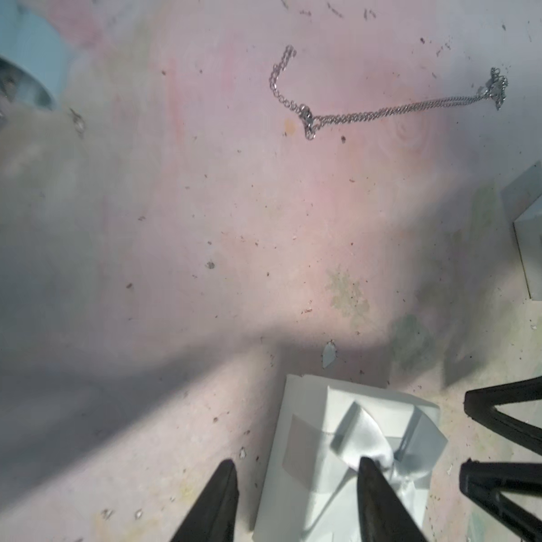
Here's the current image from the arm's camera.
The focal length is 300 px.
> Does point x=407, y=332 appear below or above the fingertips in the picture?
above
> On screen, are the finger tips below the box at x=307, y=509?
nope
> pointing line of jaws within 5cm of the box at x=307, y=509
yep
